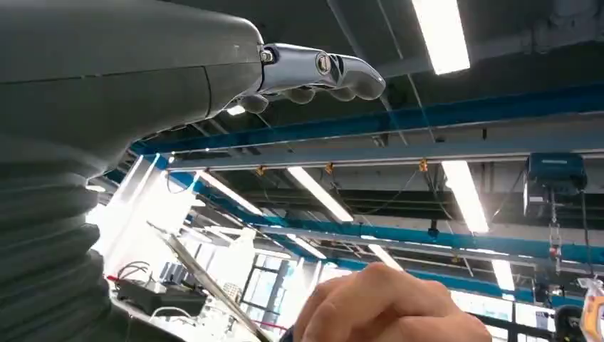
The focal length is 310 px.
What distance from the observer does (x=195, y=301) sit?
2.017 ft

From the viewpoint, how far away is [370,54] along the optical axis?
2169 millimetres

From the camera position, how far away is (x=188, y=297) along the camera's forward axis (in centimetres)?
60.9
